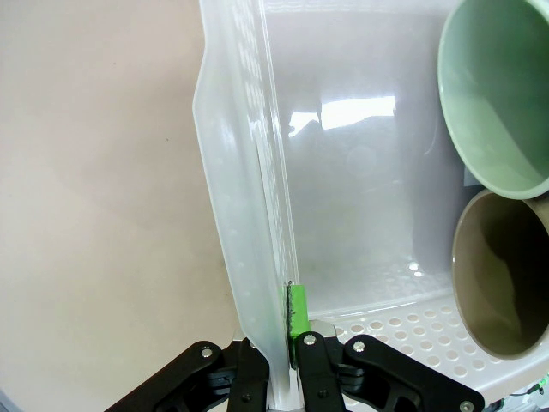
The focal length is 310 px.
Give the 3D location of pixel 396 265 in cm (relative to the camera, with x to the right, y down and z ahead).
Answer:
(8.3, 3.7, 19.7)

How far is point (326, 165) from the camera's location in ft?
0.57

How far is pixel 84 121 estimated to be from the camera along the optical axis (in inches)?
5.87

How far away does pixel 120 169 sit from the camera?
15.9 centimetres

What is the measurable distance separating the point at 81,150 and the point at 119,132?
29mm

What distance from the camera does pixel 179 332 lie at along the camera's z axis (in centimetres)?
19.7

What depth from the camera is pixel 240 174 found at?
0.08m

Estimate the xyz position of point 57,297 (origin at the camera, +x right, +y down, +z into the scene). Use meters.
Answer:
(-0.168, 0.067, 0.193)

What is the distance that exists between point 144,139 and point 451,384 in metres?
0.17

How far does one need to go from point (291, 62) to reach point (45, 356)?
0.33m

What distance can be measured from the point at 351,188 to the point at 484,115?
0.322 ft

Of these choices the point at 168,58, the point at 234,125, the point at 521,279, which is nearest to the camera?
the point at 234,125

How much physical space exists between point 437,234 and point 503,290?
0.209ft

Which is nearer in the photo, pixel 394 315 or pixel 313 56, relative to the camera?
pixel 313 56

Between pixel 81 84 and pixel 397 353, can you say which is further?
pixel 81 84

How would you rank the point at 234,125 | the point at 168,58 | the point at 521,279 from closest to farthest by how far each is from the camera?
the point at 234,125 → the point at 168,58 → the point at 521,279

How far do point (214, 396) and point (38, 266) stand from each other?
0.18 metres

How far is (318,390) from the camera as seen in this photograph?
76 mm

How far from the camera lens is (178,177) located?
0.524 ft

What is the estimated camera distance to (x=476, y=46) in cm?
13.9

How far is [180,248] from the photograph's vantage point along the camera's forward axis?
0.17 meters

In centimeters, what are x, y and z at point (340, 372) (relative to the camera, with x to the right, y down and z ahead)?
(2.2, 5.2, 9.0)

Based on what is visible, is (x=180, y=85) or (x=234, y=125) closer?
(x=234, y=125)
